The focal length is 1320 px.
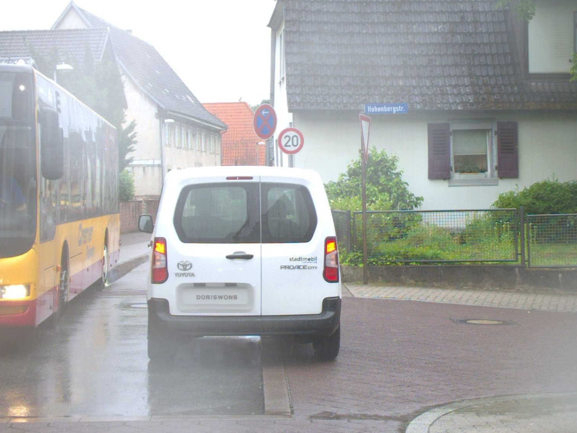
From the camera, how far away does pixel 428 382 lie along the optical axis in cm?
1132

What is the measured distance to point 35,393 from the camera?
12.4 meters

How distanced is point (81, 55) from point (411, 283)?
3802 cm

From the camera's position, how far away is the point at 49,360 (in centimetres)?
1216

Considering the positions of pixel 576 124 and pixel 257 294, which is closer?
pixel 257 294

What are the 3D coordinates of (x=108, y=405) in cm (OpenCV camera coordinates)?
(-153, 160, 1121)

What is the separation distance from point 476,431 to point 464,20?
23.4m

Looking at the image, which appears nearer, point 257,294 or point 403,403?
point 403,403

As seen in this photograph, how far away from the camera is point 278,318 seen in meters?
11.6

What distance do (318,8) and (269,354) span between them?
20.9m

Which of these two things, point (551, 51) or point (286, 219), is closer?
point (286, 219)

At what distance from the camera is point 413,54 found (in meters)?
30.7

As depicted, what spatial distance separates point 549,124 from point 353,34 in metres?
5.06

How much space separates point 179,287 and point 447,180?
18877 mm

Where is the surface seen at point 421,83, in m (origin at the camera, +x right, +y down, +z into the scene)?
(3.05, -3.04, 30.27)

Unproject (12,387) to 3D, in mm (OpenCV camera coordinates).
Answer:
(-2588, 1590, 12305)

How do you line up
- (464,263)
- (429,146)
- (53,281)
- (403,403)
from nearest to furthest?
1. (403,403)
2. (53,281)
3. (464,263)
4. (429,146)

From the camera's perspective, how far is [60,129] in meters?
12.4

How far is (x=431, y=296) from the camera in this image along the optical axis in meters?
18.7

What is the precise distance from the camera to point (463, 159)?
29.8 meters

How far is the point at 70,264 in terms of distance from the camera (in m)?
14.2

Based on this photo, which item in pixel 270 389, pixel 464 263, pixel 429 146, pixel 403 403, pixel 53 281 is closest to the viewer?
pixel 403 403

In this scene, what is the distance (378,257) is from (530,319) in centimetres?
389
